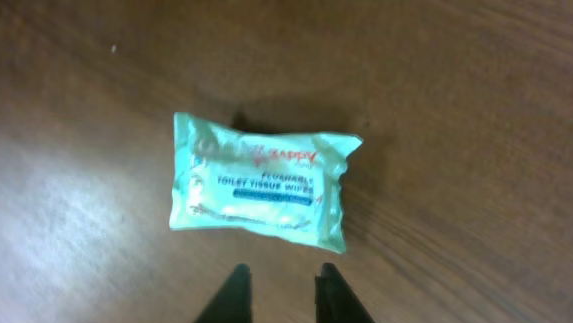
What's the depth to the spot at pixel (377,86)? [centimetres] The spot at pixel (377,86) sits about 22.5 cm away.
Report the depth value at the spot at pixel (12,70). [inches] Its depth is about 12.0 in.
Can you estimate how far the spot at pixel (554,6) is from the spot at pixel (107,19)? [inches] Close to 13.2 in.
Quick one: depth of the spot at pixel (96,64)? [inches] Around 11.1 in.
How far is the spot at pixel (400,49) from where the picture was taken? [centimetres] Approximately 22.3 cm.
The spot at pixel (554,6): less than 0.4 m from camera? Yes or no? yes
